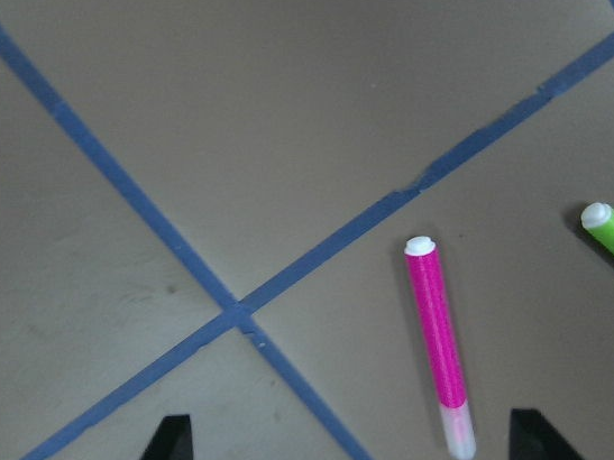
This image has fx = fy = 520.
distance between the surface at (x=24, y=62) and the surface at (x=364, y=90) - 160 mm.
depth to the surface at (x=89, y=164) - 258 mm.
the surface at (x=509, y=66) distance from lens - 246 mm.
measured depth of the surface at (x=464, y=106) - 251 mm.
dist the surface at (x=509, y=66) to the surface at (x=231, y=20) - 131 mm.
